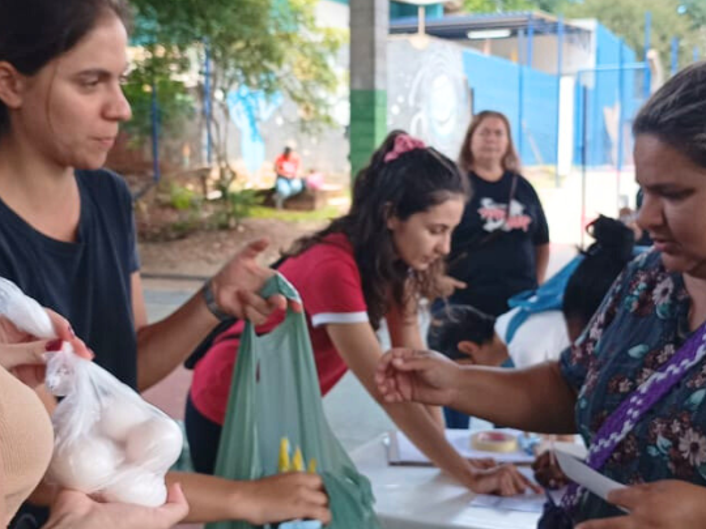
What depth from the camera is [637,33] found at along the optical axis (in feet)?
129

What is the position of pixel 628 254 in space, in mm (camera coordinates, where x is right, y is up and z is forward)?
(869, 33, 2834)

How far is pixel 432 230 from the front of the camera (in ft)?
8.29

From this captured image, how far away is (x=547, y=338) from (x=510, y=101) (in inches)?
553

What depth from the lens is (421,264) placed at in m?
2.55

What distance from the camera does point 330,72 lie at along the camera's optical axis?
49.1 ft

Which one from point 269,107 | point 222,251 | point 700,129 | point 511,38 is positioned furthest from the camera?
point 511,38

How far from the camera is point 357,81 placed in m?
8.46

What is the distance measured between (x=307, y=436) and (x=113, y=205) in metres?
0.60

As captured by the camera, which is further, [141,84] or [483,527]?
[141,84]

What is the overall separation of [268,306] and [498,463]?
0.87 m

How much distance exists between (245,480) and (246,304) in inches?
13.9

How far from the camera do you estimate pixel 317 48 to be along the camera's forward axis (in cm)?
1468

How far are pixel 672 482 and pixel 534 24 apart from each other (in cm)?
1859

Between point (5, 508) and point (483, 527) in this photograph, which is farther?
point (483, 527)

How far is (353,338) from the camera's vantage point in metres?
2.31

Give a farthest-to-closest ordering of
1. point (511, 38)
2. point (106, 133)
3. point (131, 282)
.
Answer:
1. point (511, 38)
2. point (131, 282)
3. point (106, 133)

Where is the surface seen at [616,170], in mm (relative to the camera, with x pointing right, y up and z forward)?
(3848, 1375, 13139)

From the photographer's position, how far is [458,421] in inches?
153

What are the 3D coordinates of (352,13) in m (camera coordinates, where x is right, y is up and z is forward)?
(0.00, 2.28, 8.36)

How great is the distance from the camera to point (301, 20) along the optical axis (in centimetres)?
1427

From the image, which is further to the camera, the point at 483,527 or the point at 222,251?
the point at 222,251

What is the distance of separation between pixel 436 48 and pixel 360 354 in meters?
13.7
